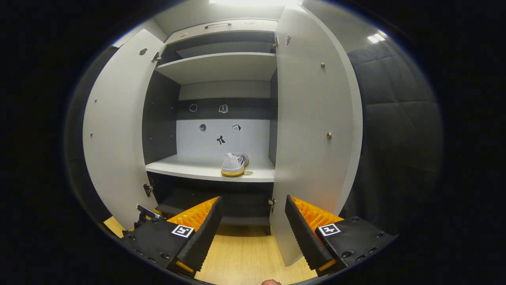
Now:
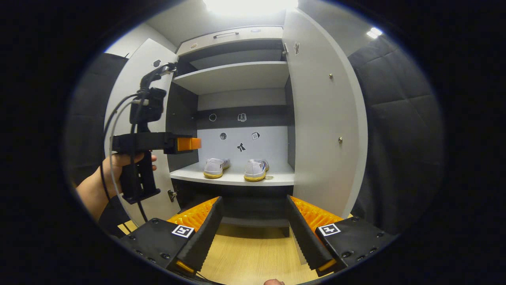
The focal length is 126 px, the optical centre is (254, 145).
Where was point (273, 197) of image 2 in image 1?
[252, 194]
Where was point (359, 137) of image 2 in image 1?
[353, 133]
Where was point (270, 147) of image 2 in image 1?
[250, 141]
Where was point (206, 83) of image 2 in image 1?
[190, 72]
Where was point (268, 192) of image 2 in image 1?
[246, 188]
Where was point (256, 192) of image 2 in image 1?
[234, 189]
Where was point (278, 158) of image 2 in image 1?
[258, 153]
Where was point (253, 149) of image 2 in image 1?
[233, 142]
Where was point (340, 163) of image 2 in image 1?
[328, 161]
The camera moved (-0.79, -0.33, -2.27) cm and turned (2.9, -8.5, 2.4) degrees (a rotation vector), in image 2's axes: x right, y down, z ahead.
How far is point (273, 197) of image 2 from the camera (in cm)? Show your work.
In image 1: (252, 194)
Lens distortion: too large to triangulate
Depth by eye ~ 57.8 cm
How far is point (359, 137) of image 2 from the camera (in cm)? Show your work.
In image 1: (353, 133)
Lens distortion: too large to triangulate
Depth by eye ~ 9.3 cm
